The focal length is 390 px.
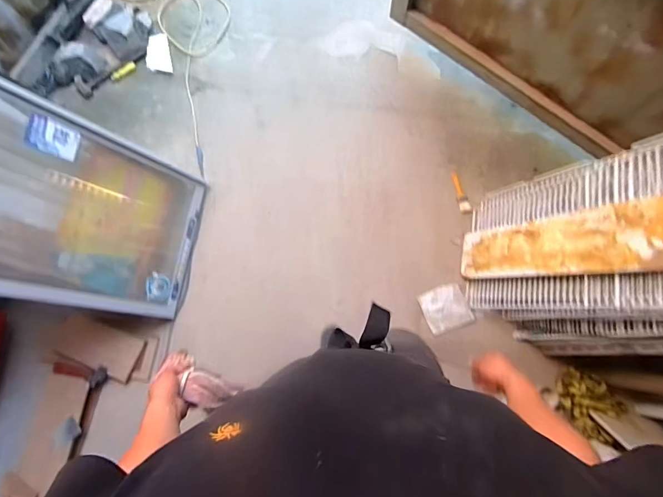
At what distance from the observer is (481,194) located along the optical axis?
1.673 metres

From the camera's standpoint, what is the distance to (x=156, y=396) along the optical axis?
67.4cm

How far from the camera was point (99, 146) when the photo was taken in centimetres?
135.0

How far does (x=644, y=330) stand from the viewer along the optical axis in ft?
3.534

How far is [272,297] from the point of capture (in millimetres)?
1635

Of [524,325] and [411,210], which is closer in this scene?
[524,325]

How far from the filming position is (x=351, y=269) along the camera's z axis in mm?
1634

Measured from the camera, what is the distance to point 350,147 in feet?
5.508

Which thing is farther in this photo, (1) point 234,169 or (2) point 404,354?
(1) point 234,169

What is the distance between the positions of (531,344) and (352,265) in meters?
0.750

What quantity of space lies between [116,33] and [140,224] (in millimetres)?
994

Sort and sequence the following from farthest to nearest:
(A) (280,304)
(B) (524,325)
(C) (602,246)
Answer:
(A) (280,304), (B) (524,325), (C) (602,246)

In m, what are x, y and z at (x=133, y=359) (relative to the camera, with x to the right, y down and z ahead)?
(-0.762, 0.426, 1.490)

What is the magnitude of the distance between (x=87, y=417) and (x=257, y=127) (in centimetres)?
134.5

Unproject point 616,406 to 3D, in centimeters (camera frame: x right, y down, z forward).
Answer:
(107.5, 59.8, 144.7)

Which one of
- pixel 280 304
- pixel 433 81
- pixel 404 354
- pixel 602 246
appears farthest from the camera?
pixel 433 81

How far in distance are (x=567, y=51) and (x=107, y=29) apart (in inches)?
77.01

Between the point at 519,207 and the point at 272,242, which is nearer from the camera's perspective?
the point at 519,207

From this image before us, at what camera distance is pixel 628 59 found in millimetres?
1264

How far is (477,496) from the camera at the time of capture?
0.221m

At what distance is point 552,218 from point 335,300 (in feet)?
2.758

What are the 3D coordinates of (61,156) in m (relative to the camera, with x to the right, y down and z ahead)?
(-0.842, -0.287, 1.235)

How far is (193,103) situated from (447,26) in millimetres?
1157
